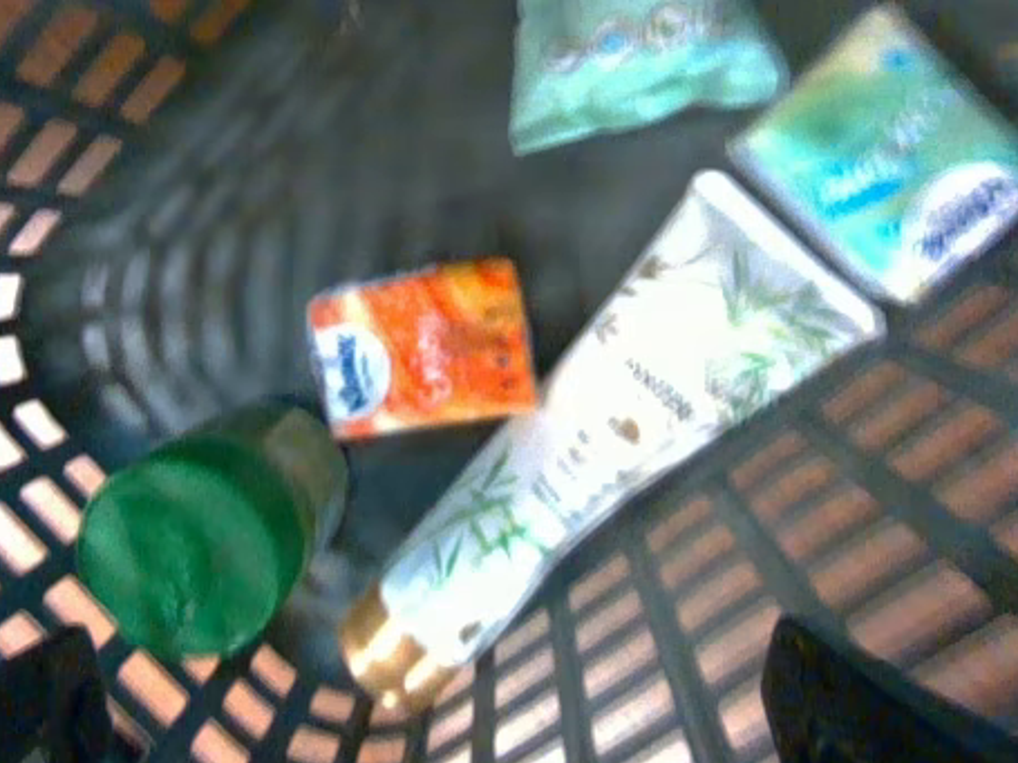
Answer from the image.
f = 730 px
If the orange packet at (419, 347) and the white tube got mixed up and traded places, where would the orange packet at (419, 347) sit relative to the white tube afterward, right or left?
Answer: right
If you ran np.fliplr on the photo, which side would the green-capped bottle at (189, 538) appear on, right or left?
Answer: right
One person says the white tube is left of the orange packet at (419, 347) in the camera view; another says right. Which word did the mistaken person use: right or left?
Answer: left
